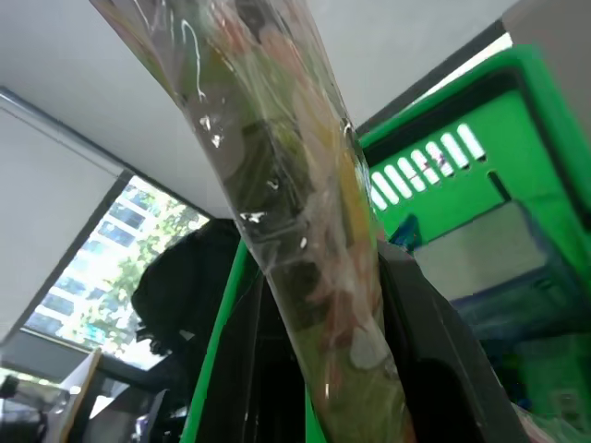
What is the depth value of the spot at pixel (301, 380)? 6.7 cm
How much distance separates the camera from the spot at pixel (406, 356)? 6.2 cm
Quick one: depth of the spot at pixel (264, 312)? 6.9 cm
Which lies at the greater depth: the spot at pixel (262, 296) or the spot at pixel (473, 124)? the spot at pixel (473, 124)
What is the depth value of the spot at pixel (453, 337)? 6.3 cm
